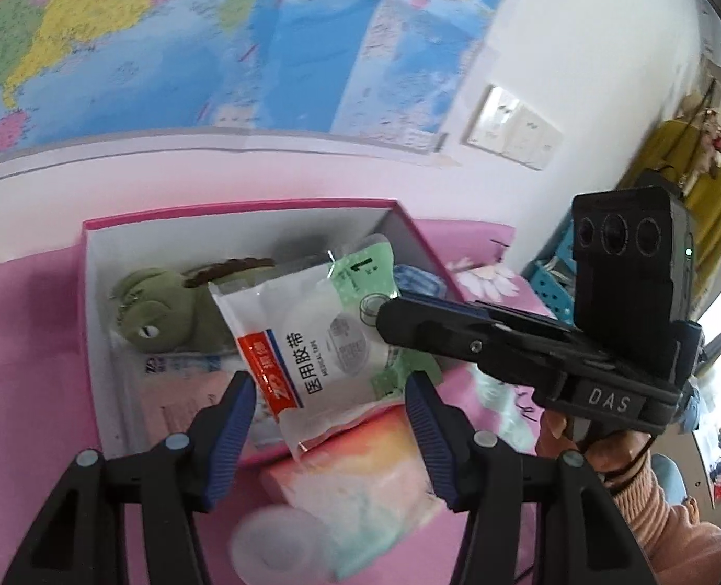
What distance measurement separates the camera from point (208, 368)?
0.215 meters

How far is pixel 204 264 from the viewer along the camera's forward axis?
0.793 feet

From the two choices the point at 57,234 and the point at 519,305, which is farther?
the point at 519,305

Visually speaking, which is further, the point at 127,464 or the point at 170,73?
the point at 170,73

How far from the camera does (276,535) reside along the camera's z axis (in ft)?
0.306

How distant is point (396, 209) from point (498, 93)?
0.198 meters

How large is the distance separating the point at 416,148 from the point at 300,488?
1.067 ft

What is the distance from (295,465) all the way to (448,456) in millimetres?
129

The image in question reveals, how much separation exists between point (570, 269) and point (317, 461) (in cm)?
86.5

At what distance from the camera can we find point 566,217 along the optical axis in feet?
2.365

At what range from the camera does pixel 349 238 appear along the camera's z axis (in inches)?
12.60

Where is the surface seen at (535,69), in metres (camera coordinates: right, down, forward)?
(0.227, -0.278, 0.286)

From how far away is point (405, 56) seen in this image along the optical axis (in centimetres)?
22.2

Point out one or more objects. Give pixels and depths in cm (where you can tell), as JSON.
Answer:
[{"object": "pink box", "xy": [90, 303], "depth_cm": 14.4}, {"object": "medical tape packet", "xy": [322, 344]}]

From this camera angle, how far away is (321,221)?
0.280 meters

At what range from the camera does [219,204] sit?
0.690 feet

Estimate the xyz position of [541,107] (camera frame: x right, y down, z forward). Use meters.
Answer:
(0.262, -0.259, 0.348)
